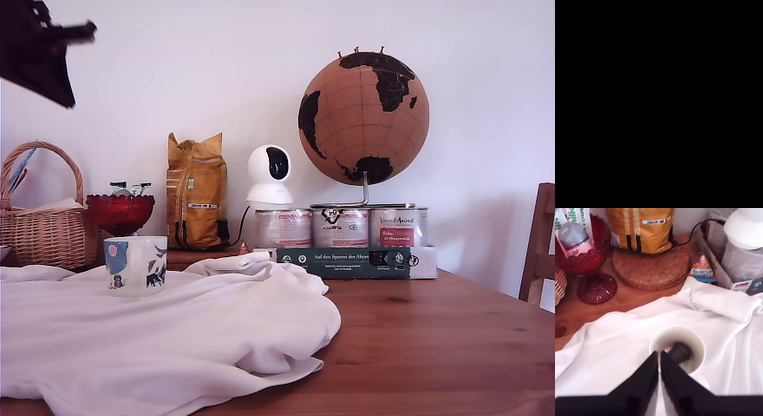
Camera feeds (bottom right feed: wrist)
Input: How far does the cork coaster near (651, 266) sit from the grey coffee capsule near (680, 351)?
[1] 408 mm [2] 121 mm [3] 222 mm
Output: 3
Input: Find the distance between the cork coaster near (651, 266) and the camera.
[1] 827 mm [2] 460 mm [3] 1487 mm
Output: 2
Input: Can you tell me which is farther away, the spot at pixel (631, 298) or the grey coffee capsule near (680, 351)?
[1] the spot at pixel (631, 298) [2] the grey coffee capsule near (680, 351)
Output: 1
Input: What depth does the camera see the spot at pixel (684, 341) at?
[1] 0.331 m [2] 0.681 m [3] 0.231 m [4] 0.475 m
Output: 1
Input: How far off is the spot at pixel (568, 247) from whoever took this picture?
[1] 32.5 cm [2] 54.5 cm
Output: 1
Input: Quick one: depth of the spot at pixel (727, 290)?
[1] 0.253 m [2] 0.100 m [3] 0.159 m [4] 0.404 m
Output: 4
